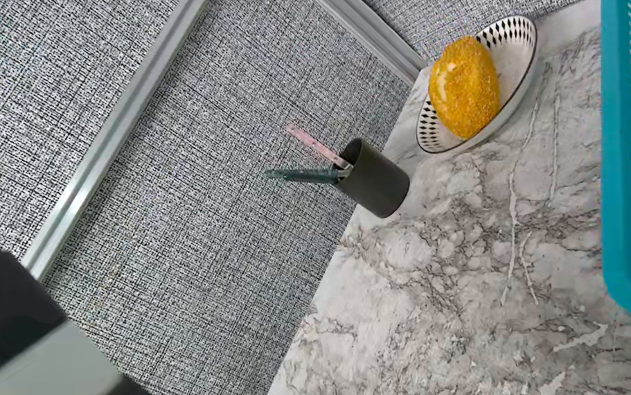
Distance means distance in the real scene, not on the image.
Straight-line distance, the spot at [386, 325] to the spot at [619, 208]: 377 millimetres.
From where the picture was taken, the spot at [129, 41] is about 774 millimetres away.
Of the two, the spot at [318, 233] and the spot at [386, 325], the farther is the spot at [318, 233].
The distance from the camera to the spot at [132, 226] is 770 millimetres.
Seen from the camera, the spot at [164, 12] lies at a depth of 793 millimetres.
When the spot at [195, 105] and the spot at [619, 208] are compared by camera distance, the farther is the spot at [195, 105].
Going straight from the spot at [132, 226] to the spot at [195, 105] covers 209 millimetres.
